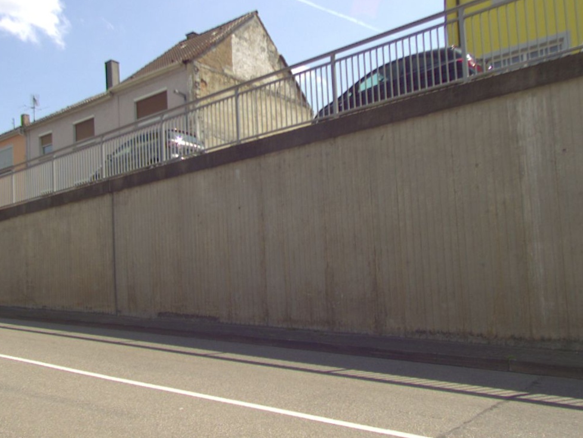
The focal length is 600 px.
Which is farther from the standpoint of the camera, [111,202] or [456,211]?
[111,202]

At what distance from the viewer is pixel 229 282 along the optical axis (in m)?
12.6

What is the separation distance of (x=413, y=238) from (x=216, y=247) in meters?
4.58

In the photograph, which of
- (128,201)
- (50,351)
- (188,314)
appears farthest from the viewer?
(128,201)

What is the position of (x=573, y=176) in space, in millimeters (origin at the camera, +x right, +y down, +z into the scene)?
(3945, -563, 8798)

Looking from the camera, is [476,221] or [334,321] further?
[334,321]

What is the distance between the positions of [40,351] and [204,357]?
3.37 metres

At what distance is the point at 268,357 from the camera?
384 inches

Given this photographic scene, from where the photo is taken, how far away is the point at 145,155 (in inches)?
571

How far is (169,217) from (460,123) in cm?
697

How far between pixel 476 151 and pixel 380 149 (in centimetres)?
168

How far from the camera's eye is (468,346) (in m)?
9.45

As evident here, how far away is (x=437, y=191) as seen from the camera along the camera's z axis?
999cm

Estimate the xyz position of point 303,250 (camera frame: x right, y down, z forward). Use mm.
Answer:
(215, 590, 11454)

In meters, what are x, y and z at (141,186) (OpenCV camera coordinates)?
(-3.67, -0.77, 14.35)

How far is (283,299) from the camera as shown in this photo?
1168 cm

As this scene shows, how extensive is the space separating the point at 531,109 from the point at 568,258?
2195 millimetres

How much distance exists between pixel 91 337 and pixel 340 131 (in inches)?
272

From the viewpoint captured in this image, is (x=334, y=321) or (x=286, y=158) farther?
(x=286, y=158)

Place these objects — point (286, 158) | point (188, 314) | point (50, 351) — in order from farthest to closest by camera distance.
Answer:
point (188, 314) → point (286, 158) → point (50, 351)

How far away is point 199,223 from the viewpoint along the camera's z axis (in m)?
13.2

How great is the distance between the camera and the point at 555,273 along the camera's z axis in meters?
8.83

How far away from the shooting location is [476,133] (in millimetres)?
9696
